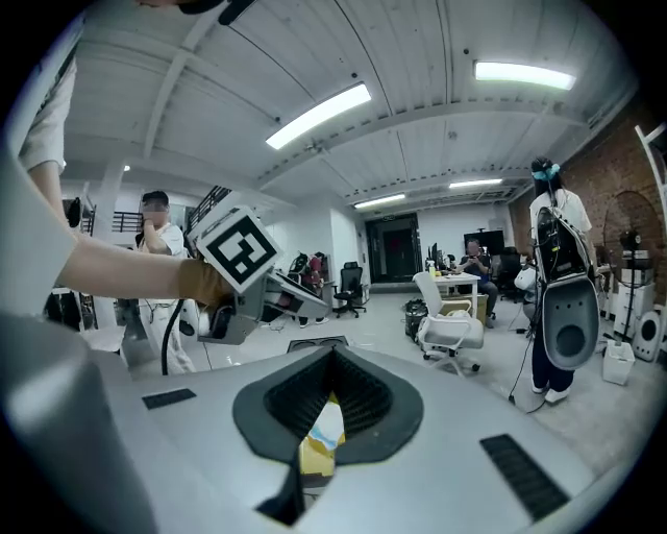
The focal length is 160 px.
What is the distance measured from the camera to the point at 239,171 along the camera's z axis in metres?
2.312

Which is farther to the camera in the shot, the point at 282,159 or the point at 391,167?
the point at 391,167

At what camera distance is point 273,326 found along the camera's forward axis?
2715 millimetres

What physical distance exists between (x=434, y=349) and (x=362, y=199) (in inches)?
137.02

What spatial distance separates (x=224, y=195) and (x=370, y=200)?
137.97 inches

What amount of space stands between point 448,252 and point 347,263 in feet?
10.102

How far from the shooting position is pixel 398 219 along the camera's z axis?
4599 millimetres

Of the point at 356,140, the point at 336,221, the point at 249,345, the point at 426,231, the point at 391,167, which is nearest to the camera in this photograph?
the point at 356,140

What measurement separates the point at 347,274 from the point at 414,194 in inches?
110.62

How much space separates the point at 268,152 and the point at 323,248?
2120mm

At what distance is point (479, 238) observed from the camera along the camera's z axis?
11.481 feet

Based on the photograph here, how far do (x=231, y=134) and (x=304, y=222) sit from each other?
92.71 inches

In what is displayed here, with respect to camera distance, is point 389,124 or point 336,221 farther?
point 336,221

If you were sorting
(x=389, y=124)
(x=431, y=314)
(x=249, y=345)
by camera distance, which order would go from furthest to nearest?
(x=249, y=345)
(x=389, y=124)
(x=431, y=314)

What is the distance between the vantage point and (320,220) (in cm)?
346.1

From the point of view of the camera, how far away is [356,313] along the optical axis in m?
2.902

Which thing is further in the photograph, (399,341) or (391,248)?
(391,248)

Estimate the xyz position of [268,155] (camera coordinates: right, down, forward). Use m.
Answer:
(-1.057, -1.759, 2.080)

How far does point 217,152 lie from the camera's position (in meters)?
1.716

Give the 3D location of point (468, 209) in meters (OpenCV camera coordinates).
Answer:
(3.868, -1.691, 3.630)

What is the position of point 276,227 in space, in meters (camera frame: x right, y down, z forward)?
(-1.577, -1.060, 4.034)

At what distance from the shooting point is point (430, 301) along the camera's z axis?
115.4 centimetres

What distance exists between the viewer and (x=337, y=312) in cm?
324.1
